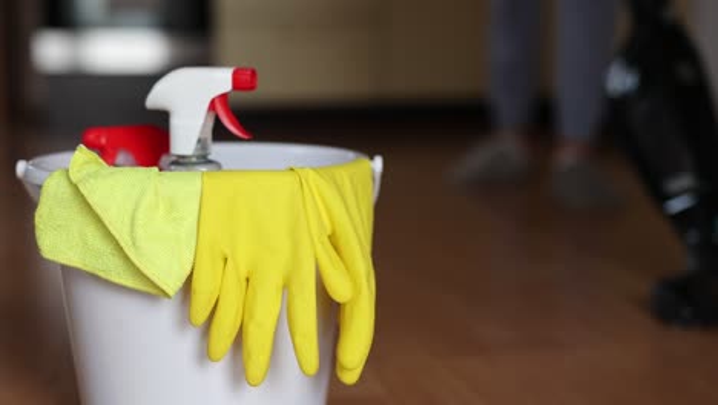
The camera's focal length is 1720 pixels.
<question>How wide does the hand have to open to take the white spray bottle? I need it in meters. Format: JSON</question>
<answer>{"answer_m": 0.09}</answer>
